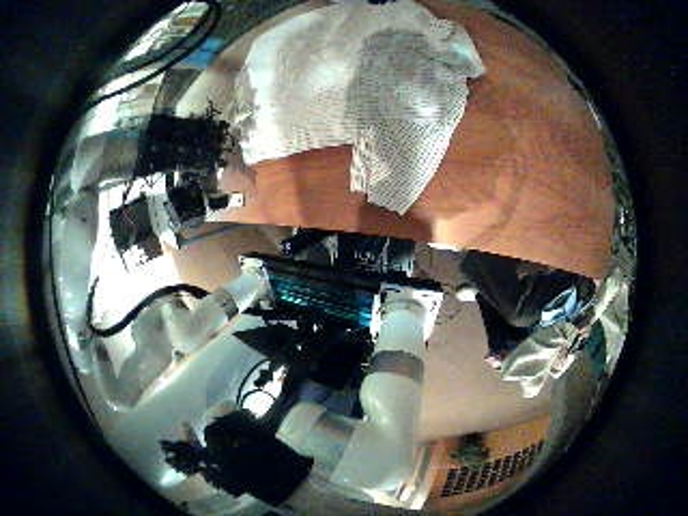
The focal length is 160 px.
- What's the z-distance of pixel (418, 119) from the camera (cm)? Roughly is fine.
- 15 centimeters
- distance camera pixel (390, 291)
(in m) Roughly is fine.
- 0.32 meters
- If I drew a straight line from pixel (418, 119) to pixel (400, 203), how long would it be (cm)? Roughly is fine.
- 12 centimeters
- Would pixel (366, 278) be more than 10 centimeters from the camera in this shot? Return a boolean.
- True
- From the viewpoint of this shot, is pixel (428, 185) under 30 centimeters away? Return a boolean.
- True
